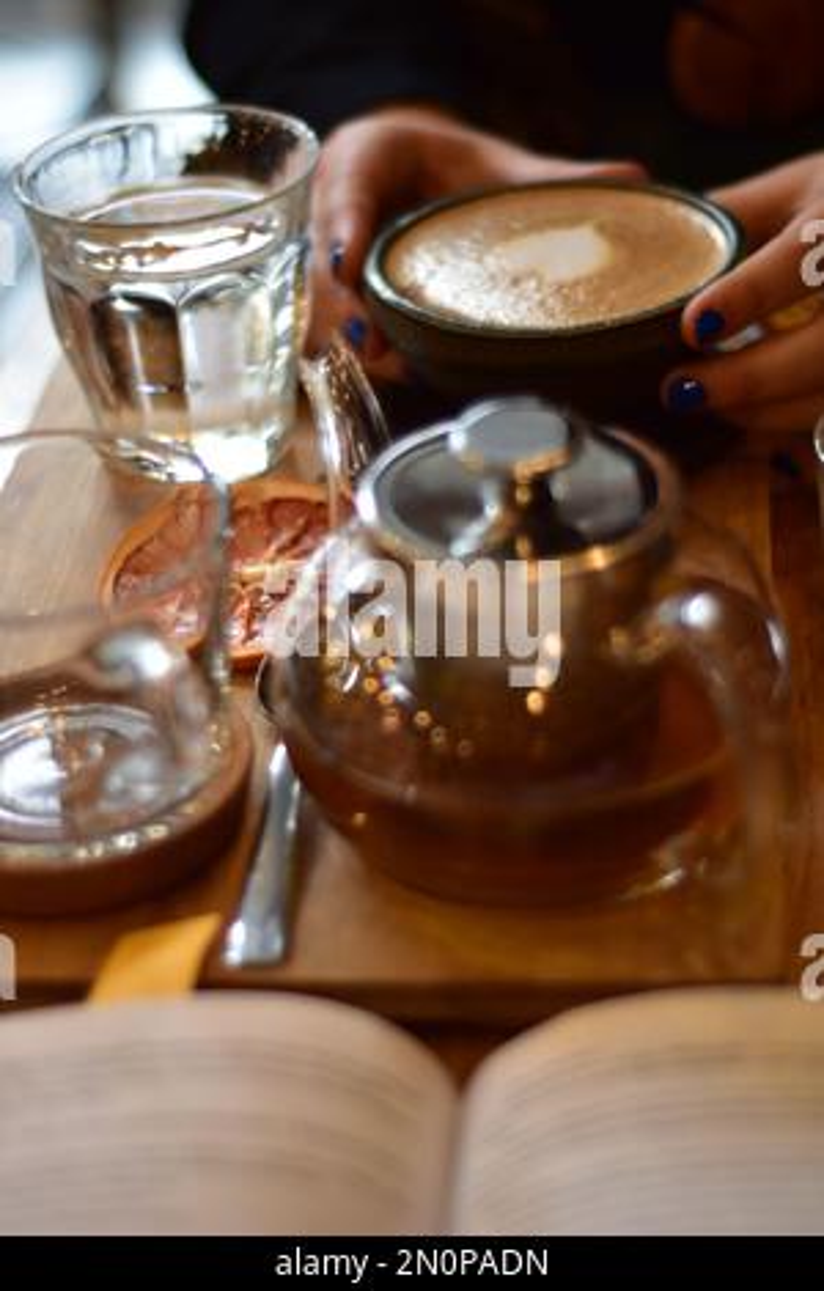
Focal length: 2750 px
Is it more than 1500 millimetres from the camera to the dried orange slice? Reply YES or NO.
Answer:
NO
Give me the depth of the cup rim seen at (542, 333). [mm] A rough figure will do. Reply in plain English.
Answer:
From the viewpoint of this photo, the cup rim seen at (542, 333) is 747 millimetres away.
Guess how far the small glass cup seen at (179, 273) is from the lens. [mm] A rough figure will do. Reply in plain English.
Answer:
From the viewpoint of this photo, the small glass cup seen at (179, 273) is 772 millimetres away.
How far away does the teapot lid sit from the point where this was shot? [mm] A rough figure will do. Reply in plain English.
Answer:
Measured from the camera, the teapot lid is 617 millimetres away.
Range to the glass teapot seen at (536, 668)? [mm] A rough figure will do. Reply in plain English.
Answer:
The distance from the camera to the glass teapot seen at (536, 668) is 636 millimetres.
